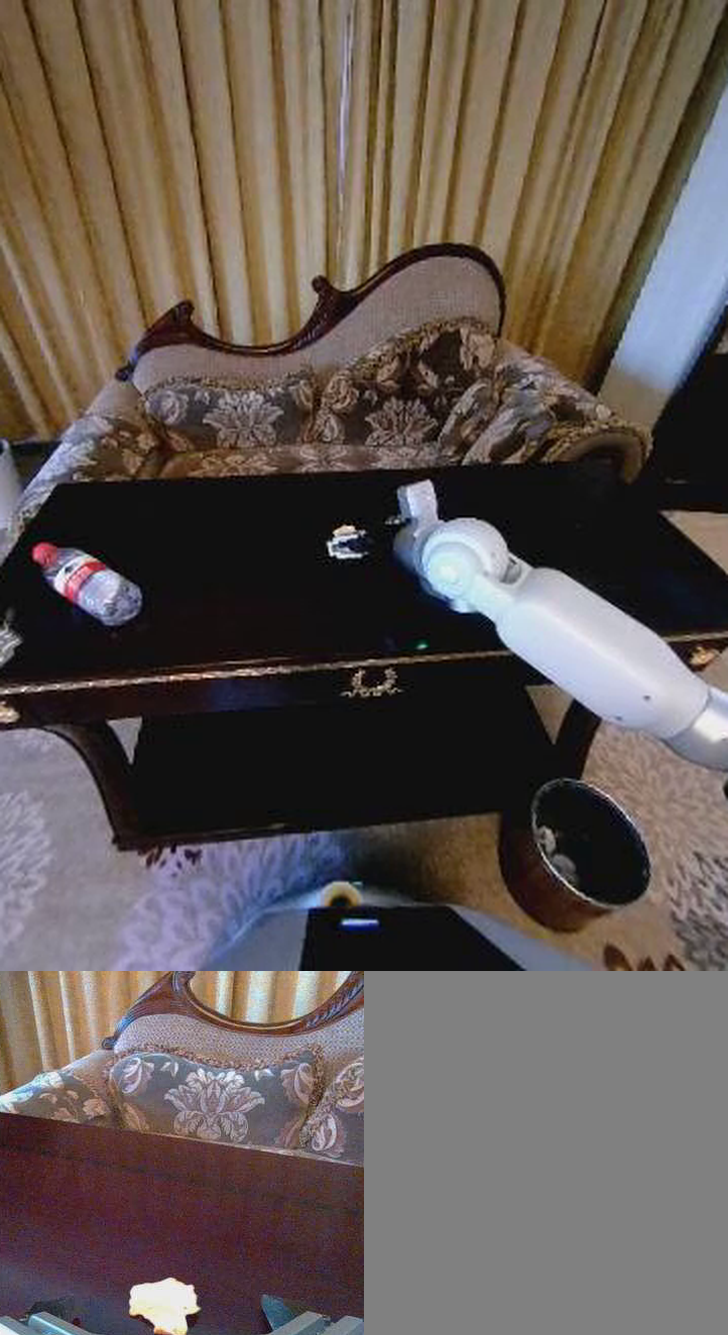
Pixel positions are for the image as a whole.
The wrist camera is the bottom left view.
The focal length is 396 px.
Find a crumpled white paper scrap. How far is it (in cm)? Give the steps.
Location: (164, 1305)
Opposite edges: (129, 1304), (200, 1308)
Size in pixels = √((200 − 129)² + (1308 − 1304)²) = 71 px
True size ≈ 3.8 cm
Depth = focal length × true size ÷ size in pixels = 396 × 3.8 ÷ 71 = 21.2 cm
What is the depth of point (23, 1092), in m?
1.203
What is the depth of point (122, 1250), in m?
0.255
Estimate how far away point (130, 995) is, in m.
2.005
